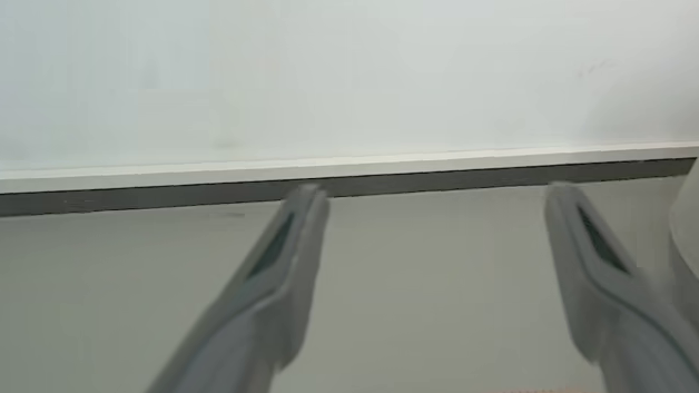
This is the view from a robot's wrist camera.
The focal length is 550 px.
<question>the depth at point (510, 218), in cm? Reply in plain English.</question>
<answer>I'd estimate 78.0 centimeters.</answer>
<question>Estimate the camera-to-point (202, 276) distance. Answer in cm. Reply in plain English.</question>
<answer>I'd say 69.8 centimeters.</answer>
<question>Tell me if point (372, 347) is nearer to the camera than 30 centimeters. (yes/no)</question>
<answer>no</answer>
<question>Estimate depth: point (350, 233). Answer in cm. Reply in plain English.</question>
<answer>Around 75.6 centimeters.</answer>
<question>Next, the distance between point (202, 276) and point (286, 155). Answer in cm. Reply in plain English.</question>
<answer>It's about 18.6 centimeters.</answer>
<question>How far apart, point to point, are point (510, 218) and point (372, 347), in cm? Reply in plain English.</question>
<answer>They're about 29.2 centimeters apart.</answer>
